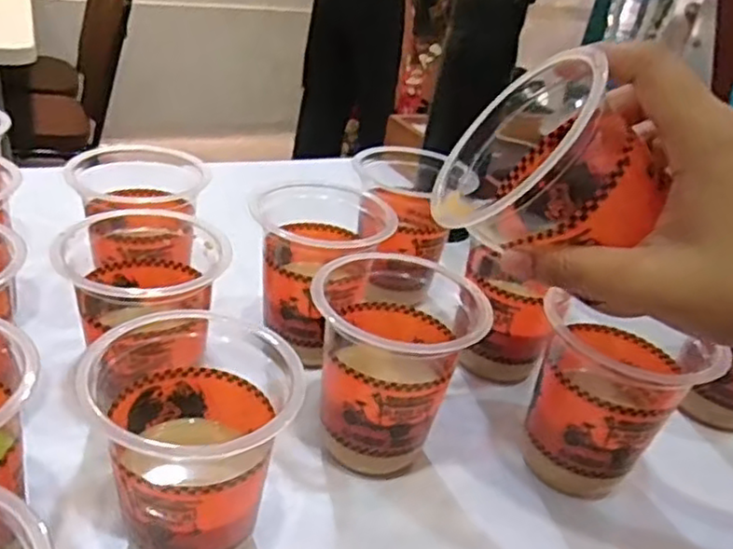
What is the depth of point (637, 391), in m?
0.343
